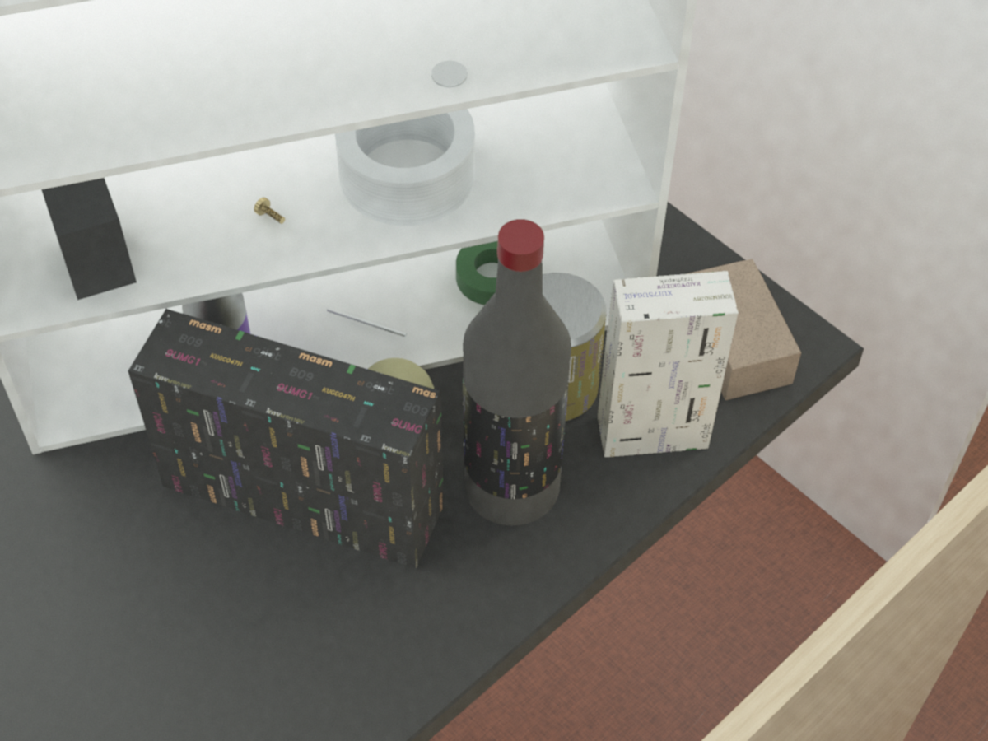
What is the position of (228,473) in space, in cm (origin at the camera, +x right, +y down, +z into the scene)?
(-20.1, 7.8, 118.8)

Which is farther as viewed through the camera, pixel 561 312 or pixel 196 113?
pixel 561 312

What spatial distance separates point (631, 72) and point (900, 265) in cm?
74.8

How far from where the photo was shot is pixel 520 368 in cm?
106.8

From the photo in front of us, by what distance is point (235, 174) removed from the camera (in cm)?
123.4

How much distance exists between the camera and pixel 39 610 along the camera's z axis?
1.18m

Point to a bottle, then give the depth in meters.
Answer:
[515, 388], 1.076 meters

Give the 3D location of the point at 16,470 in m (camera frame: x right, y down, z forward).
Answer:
(-0.381, 0.080, 1.252)

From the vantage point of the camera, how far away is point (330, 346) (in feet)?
4.33

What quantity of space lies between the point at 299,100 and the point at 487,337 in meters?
0.21

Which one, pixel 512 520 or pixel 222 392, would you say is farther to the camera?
pixel 512 520

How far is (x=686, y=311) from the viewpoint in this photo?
1125 millimetres

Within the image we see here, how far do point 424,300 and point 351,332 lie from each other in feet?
0.23

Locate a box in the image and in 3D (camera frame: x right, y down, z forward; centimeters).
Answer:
(292, 435), at (-14.2, 4.6, 110.8)

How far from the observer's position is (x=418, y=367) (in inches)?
49.23

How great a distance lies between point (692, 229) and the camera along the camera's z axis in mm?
1408

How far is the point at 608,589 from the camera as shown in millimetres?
2090

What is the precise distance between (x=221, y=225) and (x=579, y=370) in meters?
0.30
